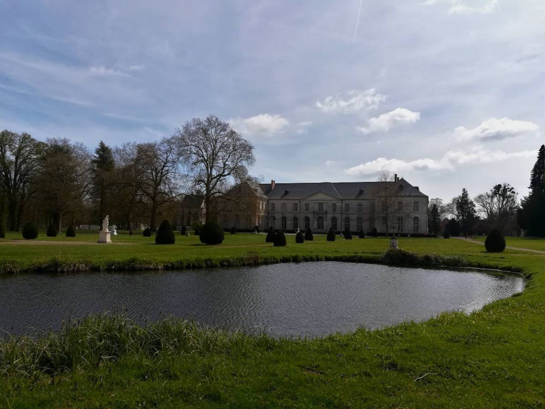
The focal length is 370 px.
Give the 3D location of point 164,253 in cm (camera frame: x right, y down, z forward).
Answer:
(-502, 229, 1697)

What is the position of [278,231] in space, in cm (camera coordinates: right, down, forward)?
(46, 206, 2802)

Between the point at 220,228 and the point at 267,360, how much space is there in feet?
74.7

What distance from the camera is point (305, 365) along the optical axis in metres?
4.19

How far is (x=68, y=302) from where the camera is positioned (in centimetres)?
814

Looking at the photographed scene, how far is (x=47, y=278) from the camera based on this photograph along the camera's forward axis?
11.4 metres

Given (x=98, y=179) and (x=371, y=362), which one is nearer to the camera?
(x=371, y=362)

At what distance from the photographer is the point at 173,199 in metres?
39.9

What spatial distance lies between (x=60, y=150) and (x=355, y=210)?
4688cm

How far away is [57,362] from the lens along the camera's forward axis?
13.8 ft

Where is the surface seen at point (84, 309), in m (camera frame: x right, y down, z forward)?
(-3.89, 2.16, 7.54)

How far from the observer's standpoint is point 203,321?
6.92 metres

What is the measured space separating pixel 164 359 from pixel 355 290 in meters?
7.21

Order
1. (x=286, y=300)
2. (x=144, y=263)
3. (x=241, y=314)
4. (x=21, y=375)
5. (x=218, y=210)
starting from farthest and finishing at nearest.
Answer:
(x=218, y=210) → (x=144, y=263) → (x=286, y=300) → (x=241, y=314) → (x=21, y=375)

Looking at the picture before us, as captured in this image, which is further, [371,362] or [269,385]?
[371,362]

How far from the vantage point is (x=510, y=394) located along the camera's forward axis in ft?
11.0

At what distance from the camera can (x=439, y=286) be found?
11691 mm

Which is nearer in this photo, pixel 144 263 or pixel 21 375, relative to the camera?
pixel 21 375

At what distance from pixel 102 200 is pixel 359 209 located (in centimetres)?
4299

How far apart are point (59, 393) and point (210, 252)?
1491cm

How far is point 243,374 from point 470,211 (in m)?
75.1

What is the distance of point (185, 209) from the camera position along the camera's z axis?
42.9 meters

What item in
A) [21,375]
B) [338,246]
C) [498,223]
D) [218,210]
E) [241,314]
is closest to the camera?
[21,375]
